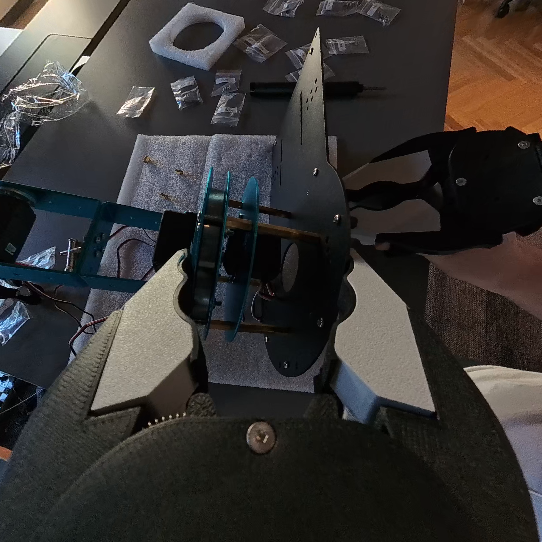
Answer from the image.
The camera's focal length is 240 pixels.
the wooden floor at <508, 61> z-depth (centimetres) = 174.5
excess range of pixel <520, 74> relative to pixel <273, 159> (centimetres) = 139.5
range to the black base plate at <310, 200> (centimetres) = 16.6
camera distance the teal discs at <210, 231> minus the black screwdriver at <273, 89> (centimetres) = -22.0
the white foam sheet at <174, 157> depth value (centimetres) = 32.9
